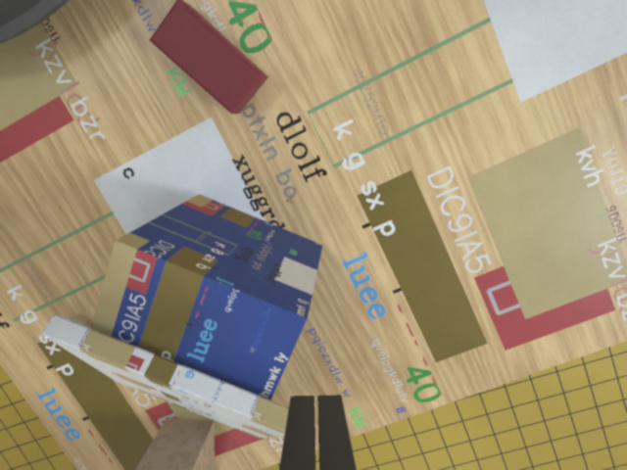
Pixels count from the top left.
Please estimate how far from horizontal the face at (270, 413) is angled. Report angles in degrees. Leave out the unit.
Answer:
44
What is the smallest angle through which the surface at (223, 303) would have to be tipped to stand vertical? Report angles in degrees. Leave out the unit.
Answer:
90
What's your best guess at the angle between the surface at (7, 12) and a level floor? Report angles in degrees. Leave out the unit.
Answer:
34
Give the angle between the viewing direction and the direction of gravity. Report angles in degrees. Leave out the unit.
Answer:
16
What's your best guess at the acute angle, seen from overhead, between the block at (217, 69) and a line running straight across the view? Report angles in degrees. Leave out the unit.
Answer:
42
